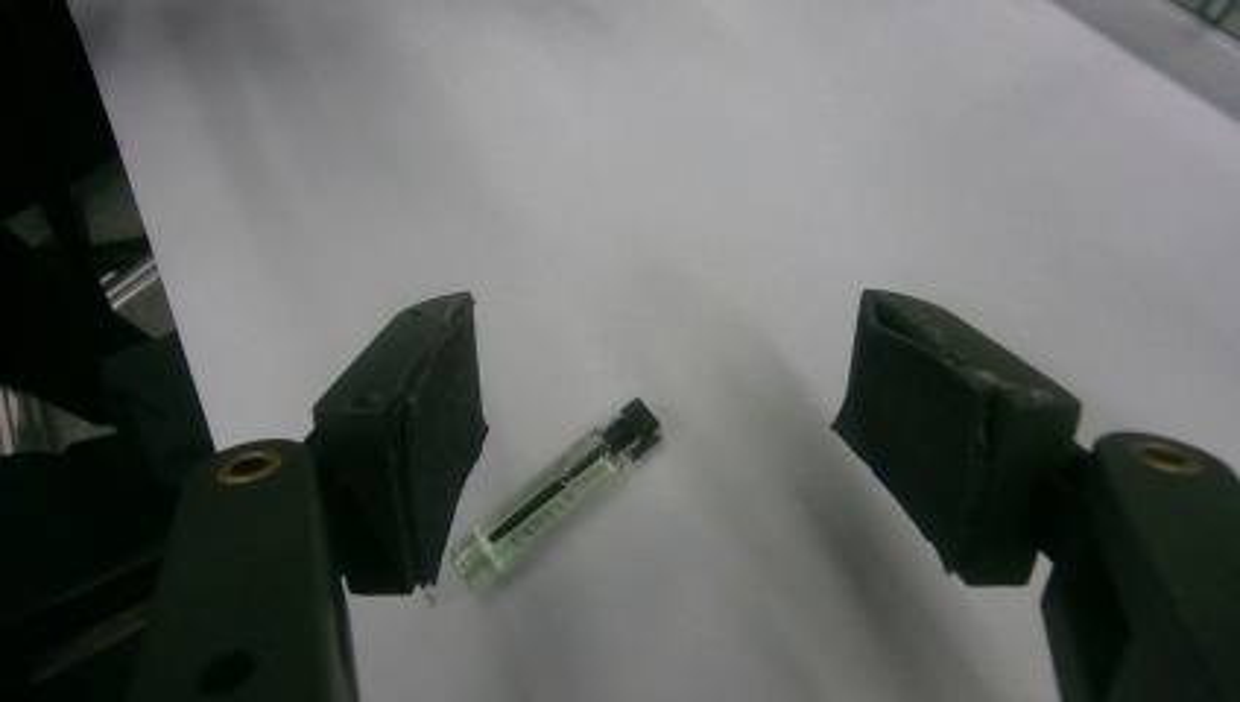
The true width of the vial at x=612, y=446 is 1.0 centimetres.
The estimated length of the vial at x=612, y=446 is 5.3 centimetres.
